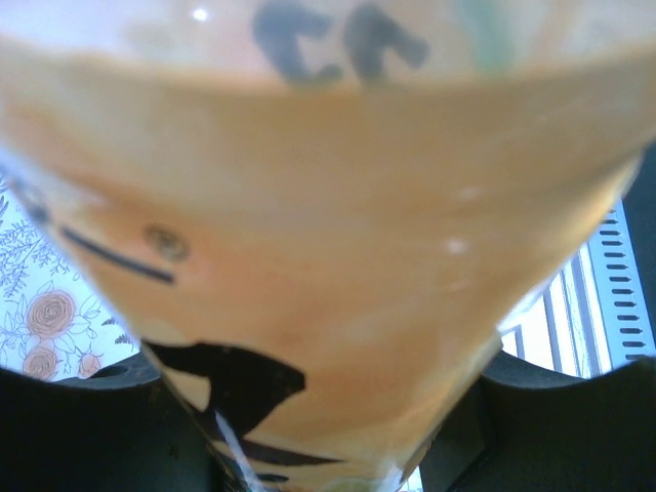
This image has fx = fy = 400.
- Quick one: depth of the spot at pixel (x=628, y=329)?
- Roughly 33.8 centimeters
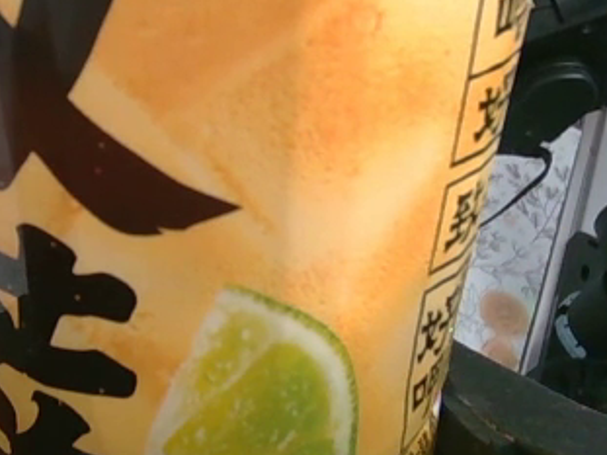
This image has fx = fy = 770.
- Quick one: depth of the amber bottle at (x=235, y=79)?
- Roughly 5.7 centimeters
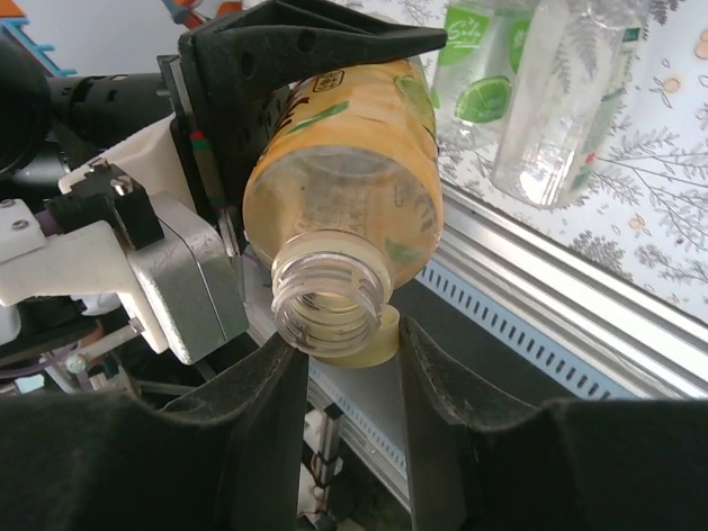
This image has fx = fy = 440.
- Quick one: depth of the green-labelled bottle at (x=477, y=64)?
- Roughly 31.7 centimeters
